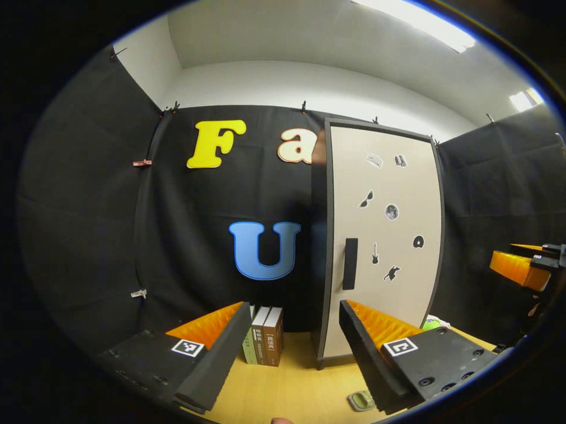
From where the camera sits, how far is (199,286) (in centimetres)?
79.4

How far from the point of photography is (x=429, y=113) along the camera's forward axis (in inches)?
42.96

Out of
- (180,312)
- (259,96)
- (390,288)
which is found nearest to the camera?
(390,288)

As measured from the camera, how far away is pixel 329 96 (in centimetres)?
100.0

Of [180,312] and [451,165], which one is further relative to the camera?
[451,165]

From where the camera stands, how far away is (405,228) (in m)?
0.421

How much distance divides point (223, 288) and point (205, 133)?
90.3 centimetres

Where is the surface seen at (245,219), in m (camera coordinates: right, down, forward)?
(-0.175, 0.039, 0.866)

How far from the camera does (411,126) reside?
41.34 inches

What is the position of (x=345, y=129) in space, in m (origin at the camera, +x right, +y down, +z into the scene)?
(0.176, -0.270, 0.469)

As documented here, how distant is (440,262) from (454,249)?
3.136ft

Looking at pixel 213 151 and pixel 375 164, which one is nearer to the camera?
pixel 375 164

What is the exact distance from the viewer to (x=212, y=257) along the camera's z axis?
829 mm

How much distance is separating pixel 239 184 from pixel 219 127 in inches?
15.42

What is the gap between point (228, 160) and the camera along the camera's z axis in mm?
877

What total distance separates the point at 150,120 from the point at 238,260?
100.1 centimetres

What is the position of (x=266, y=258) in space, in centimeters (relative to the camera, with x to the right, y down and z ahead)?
(-8.1, 25.0, 86.1)

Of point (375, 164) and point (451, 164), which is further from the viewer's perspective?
point (451, 164)

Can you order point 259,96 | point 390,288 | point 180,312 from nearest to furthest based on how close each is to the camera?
1. point 390,288
2. point 180,312
3. point 259,96

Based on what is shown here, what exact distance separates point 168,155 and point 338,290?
102.8 centimetres

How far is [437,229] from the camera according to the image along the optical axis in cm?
41.1

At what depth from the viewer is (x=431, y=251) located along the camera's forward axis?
16.06 inches

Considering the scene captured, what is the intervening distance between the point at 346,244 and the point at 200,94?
1.264 m
